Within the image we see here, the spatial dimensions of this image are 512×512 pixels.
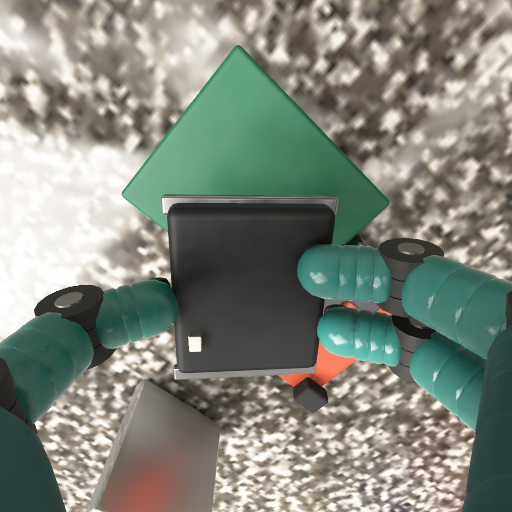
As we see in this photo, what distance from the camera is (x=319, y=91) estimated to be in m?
0.150

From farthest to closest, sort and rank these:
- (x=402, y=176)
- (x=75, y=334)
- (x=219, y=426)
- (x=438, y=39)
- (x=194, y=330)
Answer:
(x=219, y=426), (x=402, y=176), (x=438, y=39), (x=194, y=330), (x=75, y=334)

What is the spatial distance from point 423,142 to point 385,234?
4.4 centimetres

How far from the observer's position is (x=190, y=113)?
15.0cm

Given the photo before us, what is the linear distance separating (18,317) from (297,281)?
0.167m

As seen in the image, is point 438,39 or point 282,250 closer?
point 282,250

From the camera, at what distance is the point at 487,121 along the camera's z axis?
15.5cm

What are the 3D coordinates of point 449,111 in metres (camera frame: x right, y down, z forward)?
(0.082, -0.061, 0.154)

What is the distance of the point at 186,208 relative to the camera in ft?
0.339

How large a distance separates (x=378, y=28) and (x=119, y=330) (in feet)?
0.474

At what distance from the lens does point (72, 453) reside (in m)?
0.245

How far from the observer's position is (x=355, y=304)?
17.6 centimetres

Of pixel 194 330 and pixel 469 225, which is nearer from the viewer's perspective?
pixel 194 330

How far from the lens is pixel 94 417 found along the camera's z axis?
230 millimetres

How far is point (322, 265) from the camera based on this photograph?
9.7cm

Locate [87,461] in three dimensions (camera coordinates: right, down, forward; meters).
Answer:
(-0.115, 0.140, 0.248)

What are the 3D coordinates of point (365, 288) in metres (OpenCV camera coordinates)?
(0.029, 0.008, 0.095)

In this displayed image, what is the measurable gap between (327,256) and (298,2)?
4.10 inches

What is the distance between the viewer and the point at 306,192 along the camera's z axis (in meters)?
0.164

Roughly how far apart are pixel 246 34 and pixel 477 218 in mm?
133

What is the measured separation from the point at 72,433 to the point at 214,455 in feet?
0.324

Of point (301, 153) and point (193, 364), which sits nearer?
point (193, 364)

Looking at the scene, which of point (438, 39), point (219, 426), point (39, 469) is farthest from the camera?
point (219, 426)
